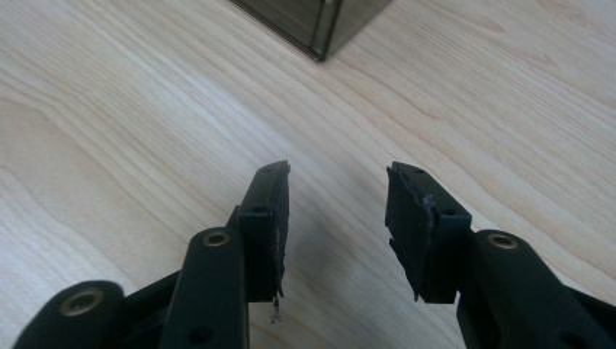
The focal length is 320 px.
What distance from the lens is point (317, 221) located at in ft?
0.409

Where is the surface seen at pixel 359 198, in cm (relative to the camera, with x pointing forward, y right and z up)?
(13.2, 2.2, -1.0)

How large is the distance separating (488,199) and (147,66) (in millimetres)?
165

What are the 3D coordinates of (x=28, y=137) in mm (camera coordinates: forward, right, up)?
(118, -105, 14)

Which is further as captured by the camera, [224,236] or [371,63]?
[371,63]

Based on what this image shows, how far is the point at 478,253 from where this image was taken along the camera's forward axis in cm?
6.6

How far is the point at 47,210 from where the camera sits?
109mm

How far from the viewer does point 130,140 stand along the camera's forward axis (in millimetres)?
125

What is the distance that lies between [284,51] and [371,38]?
50 millimetres

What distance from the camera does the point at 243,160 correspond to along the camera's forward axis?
0.130m

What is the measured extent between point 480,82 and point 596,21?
0.126 meters

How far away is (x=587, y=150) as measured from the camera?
6.55 inches

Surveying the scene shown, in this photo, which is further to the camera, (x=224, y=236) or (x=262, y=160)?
(x=262, y=160)

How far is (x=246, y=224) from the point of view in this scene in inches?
2.86

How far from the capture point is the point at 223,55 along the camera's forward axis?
0.490ft

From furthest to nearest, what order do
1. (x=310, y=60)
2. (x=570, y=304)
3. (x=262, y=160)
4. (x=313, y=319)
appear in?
(x=310, y=60)
(x=262, y=160)
(x=313, y=319)
(x=570, y=304)

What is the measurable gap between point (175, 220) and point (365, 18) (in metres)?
0.137
